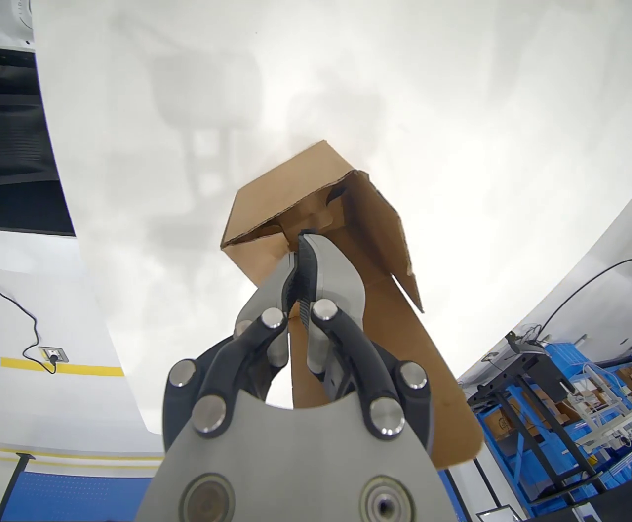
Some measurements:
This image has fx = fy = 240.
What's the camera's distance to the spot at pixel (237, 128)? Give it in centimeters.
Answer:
17.5
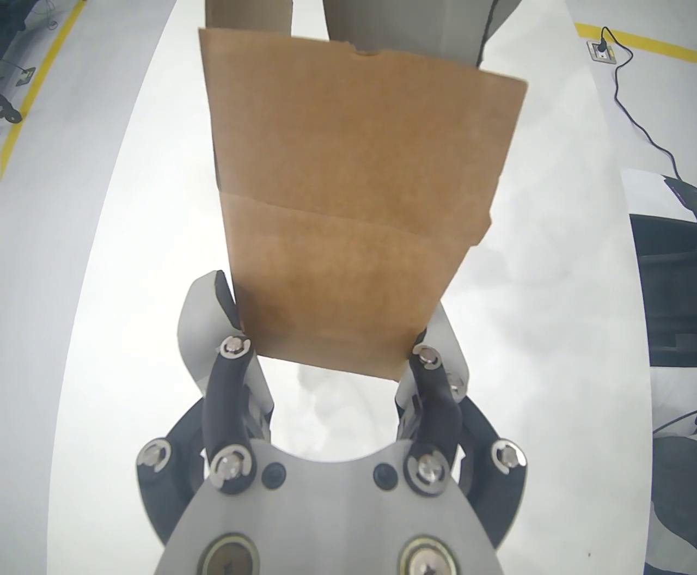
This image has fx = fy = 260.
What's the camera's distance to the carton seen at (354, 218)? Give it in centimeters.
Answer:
7.1
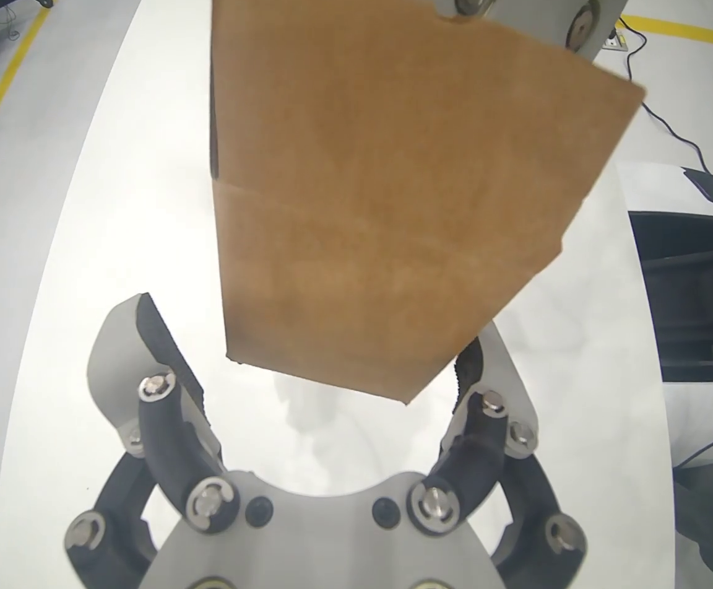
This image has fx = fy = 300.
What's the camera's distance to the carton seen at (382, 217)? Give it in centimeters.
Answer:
6.0
